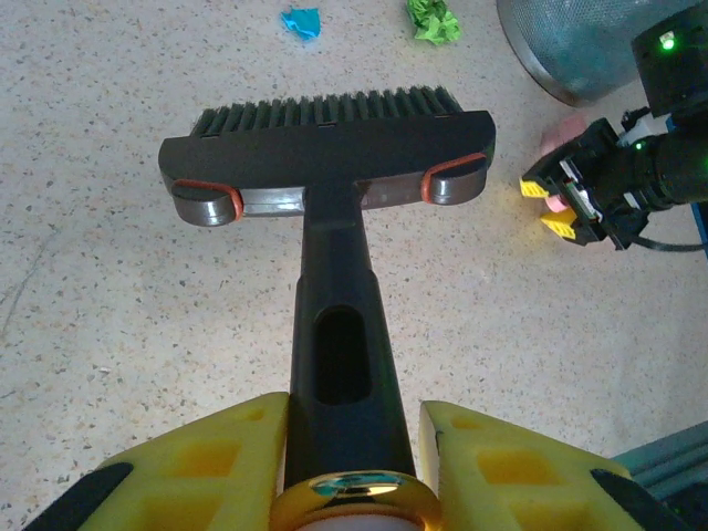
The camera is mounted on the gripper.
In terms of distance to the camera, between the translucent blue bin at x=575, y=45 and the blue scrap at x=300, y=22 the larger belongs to the translucent blue bin.
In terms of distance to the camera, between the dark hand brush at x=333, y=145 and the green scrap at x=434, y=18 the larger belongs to the green scrap.
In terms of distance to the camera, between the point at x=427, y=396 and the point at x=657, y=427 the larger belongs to the point at x=657, y=427.
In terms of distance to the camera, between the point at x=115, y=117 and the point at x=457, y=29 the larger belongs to the point at x=457, y=29.
